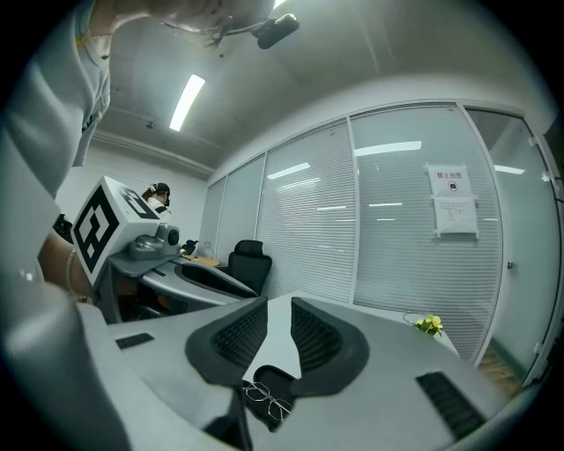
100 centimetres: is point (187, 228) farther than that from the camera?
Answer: Yes
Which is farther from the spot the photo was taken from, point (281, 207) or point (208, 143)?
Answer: Point (208, 143)
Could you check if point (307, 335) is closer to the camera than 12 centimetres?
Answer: Yes
